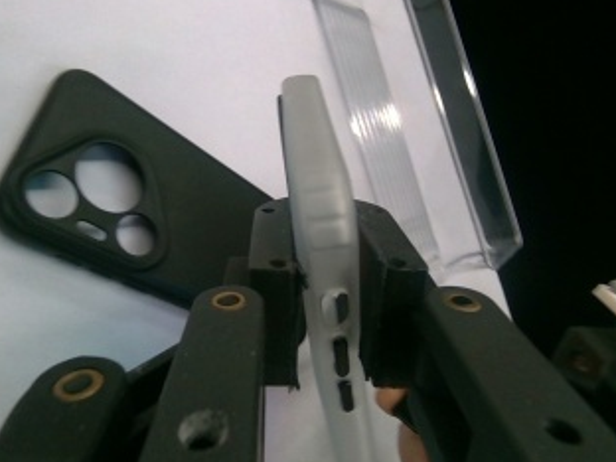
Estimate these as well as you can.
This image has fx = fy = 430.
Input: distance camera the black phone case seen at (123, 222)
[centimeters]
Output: 17.3
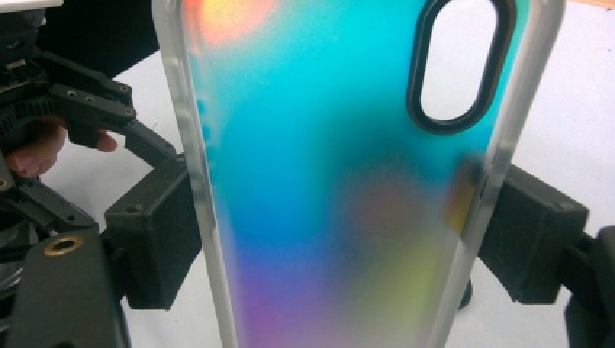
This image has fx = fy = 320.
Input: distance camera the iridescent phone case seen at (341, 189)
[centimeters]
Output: 7.6
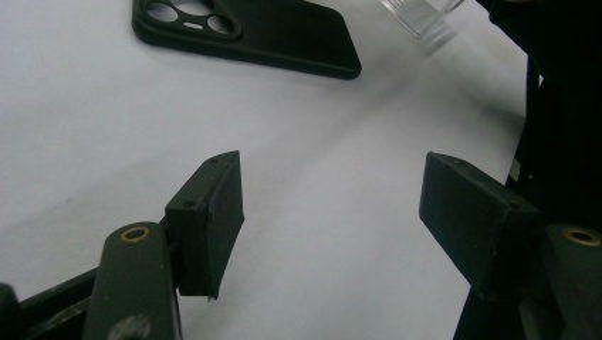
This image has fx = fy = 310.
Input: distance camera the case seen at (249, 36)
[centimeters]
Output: 20.9
